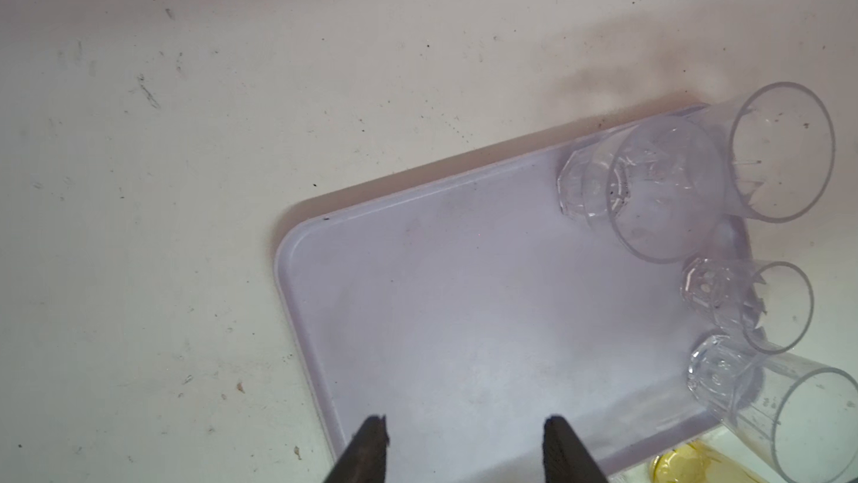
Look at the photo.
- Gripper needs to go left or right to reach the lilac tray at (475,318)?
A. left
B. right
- B
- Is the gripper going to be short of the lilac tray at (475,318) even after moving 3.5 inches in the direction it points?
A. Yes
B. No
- A
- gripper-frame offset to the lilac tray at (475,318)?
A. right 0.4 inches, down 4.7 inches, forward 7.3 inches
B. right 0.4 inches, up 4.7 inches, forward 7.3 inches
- A
